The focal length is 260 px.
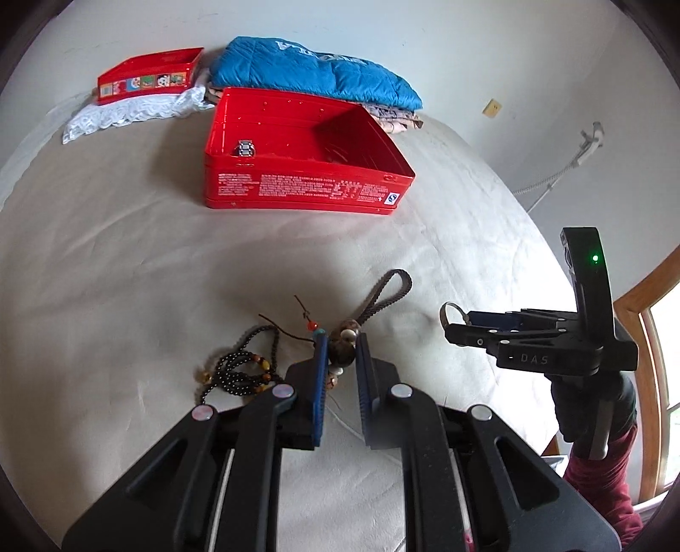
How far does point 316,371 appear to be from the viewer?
0.285 feet

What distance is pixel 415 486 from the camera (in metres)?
0.041

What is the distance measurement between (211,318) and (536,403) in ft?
1.347

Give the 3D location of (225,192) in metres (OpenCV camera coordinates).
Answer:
(-0.119, -0.090, 0.241)

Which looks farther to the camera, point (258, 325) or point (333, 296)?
point (333, 296)

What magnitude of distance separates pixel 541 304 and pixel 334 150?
47.1 centimetres

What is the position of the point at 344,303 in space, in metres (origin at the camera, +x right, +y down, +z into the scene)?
(0.003, 0.022, 0.245)

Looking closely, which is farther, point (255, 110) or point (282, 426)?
point (255, 110)

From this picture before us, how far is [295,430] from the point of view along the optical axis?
0.207ft

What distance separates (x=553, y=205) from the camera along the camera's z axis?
982 millimetres

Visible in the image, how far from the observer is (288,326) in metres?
0.213

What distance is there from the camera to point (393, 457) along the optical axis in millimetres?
177

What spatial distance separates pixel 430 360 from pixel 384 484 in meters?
0.129

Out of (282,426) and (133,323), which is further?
(133,323)

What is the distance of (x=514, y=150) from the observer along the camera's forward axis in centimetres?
108.8

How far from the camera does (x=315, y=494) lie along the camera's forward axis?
0.144 m

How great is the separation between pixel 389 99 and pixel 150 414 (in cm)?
64.5

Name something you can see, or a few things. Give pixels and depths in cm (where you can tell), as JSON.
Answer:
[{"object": "open red tin box", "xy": [306, 189], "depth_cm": 27.1}, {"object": "dark red sleeve", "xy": [603, 484]}, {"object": "brown wooden bead bracelet", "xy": [343, 355]}, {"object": "black bead necklace", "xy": [238, 370]}, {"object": "folded blue quilt", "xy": [306, 68], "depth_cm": 38.9}]
